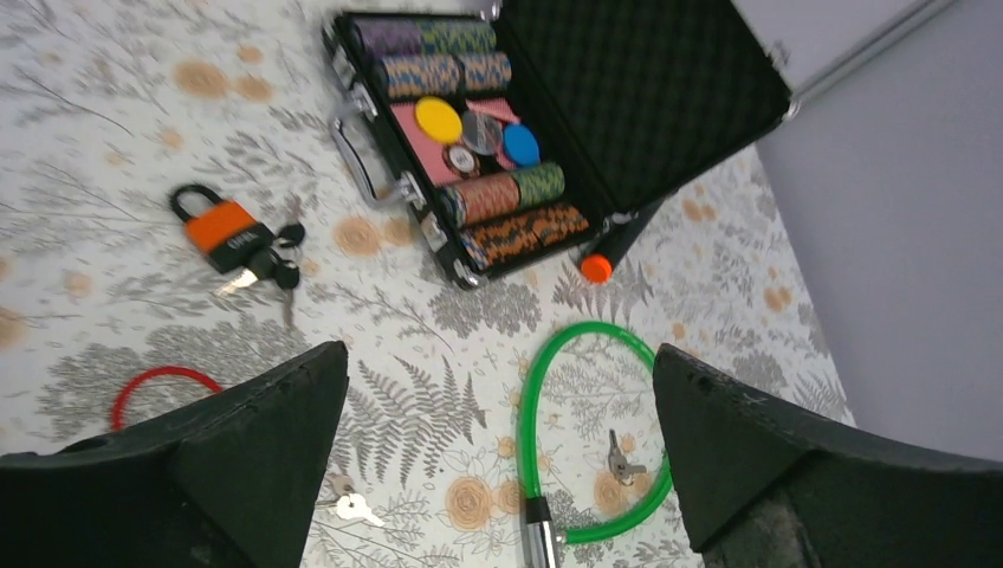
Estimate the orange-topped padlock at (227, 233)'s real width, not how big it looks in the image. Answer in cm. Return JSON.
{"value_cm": 4.2}
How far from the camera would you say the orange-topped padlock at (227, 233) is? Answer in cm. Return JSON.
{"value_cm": 36.0}
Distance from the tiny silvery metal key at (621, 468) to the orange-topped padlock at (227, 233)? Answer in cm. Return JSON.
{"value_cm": 39.3}
